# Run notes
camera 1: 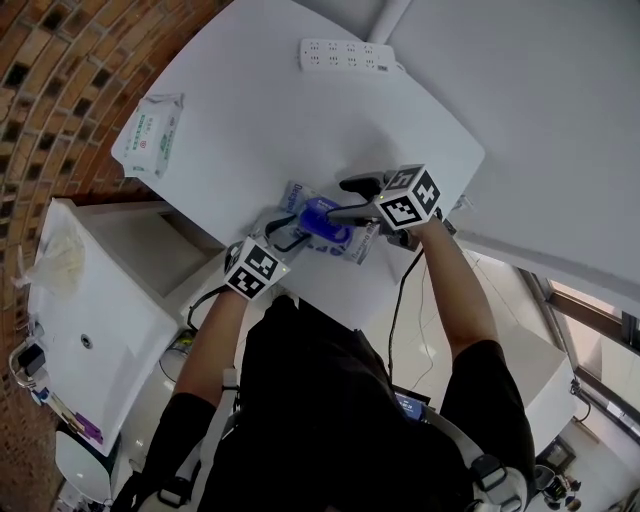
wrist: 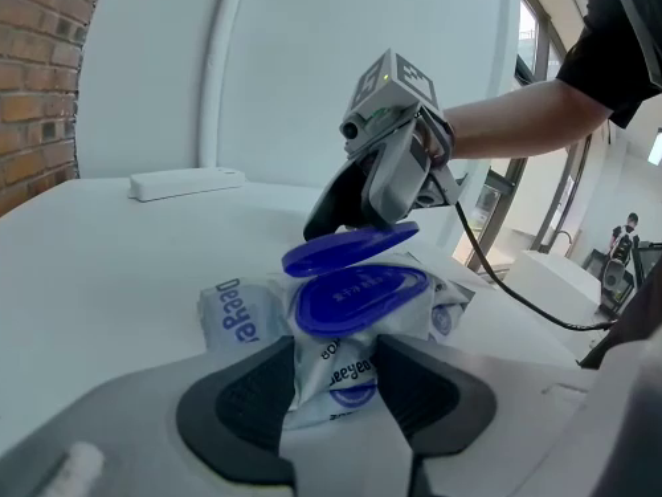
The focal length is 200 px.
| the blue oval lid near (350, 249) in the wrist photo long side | 9 centimeters |
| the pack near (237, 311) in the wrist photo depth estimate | 11 centimeters |
